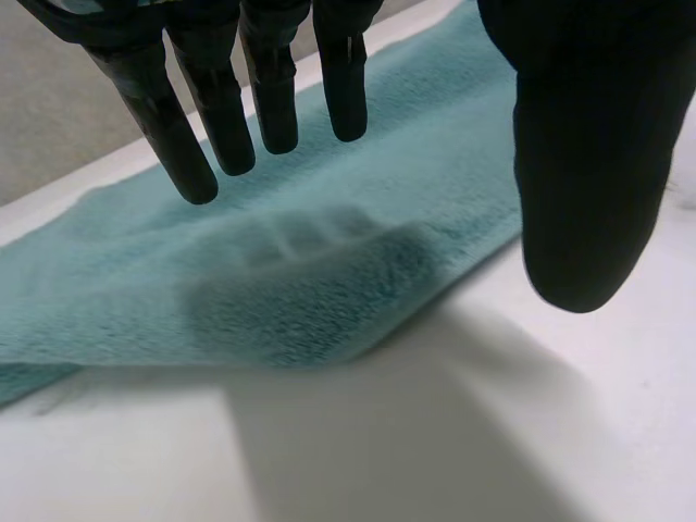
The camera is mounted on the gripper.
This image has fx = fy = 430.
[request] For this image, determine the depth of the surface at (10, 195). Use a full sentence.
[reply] From where the picture was taken, the surface at (10, 195) is about 63.0 centimetres away.
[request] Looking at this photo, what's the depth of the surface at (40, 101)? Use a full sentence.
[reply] The scene depth at the surface at (40, 101) is 59.8 centimetres.
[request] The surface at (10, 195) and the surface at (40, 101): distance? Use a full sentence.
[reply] The distance of the surface at (10, 195) from the surface at (40, 101) is about 14.8 centimetres.
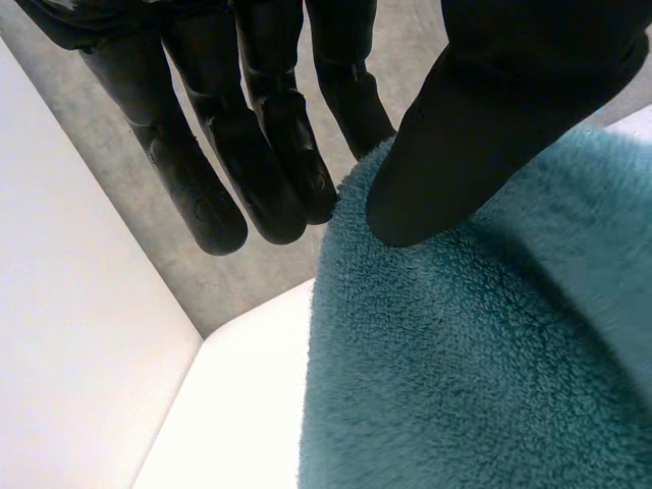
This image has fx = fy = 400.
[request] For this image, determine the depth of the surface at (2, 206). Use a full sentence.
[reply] From where the picture was taken, the surface at (2, 206) is about 41.9 centimetres away.
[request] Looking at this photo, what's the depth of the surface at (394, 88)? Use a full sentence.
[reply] The scene depth at the surface at (394, 88) is 62.3 centimetres.
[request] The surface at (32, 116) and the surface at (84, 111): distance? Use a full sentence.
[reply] The distance of the surface at (32, 116) from the surface at (84, 111) is about 7.0 centimetres.
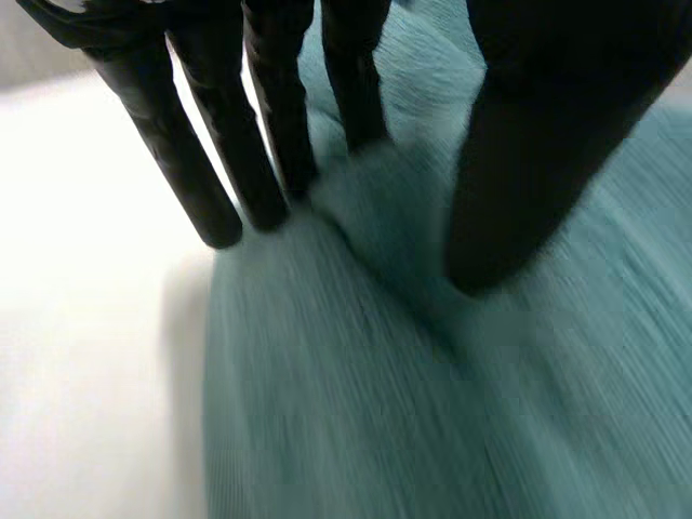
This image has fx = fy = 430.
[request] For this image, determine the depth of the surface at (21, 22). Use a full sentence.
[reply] From where the picture was taken, the surface at (21, 22) is about 61.4 centimetres away.
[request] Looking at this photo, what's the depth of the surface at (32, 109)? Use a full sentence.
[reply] The scene depth at the surface at (32, 109) is 52.2 centimetres.
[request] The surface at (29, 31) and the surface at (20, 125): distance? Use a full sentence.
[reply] The distance of the surface at (29, 31) from the surface at (20, 125) is about 26.8 centimetres.
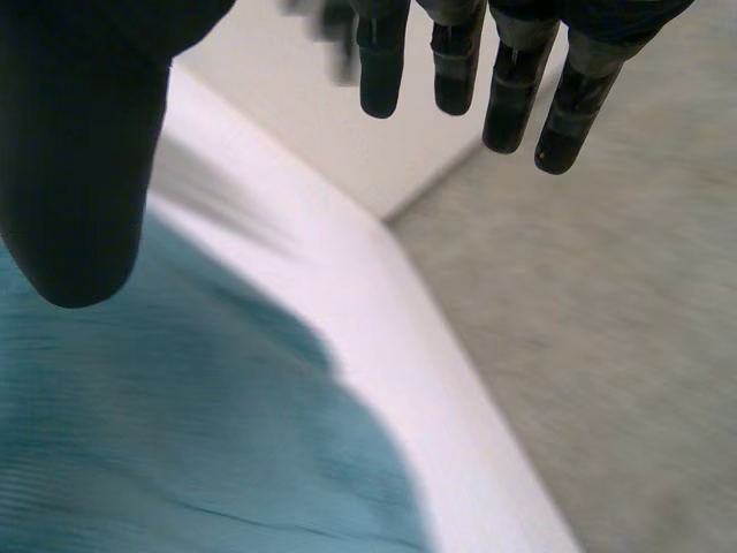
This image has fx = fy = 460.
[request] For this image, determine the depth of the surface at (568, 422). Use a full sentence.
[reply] From where the picture was taken, the surface at (568, 422) is about 57.2 centimetres away.
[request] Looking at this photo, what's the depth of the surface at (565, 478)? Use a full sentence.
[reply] The scene depth at the surface at (565, 478) is 55.1 centimetres.
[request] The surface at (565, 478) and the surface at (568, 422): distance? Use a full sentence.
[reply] The distance of the surface at (565, 478) from the surface at (568, 422) is about 6.7 centimetres.
